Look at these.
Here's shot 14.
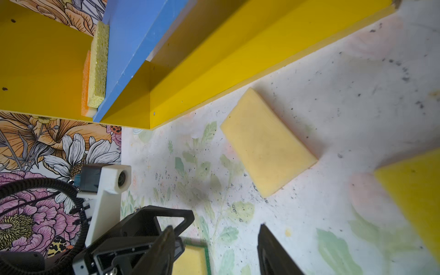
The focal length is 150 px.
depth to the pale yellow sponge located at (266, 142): 18.6 cm
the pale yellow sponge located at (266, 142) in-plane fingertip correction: 6.3 cm right and 0.7 cm up
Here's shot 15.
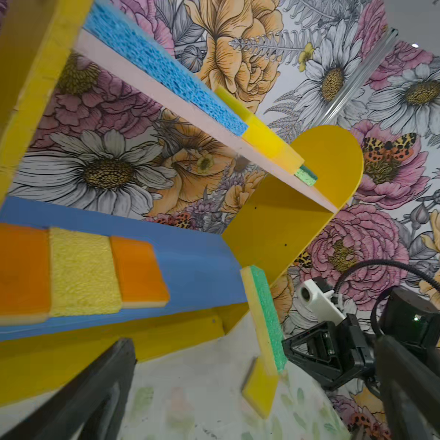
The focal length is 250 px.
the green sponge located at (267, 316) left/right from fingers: 1.6 cm right
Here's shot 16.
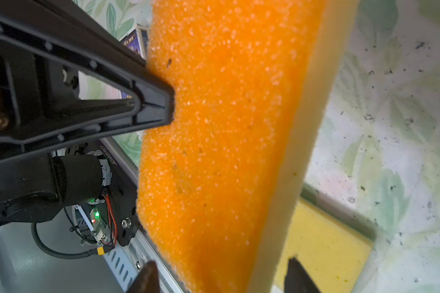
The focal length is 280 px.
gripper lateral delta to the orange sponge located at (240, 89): 0.7 cm right
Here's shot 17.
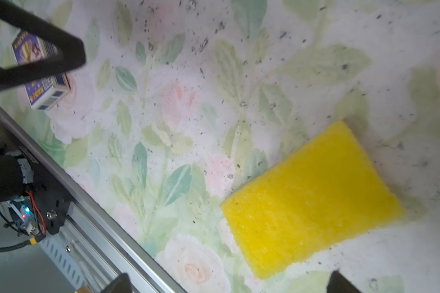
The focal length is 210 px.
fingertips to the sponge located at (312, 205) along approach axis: 6.3 cm
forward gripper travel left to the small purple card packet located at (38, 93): 21.5 cm
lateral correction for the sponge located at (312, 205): Right
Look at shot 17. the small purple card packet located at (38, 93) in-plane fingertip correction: 23.6 cm left and 4.4 cm up
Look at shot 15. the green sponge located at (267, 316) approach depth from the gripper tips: 15.7 cm
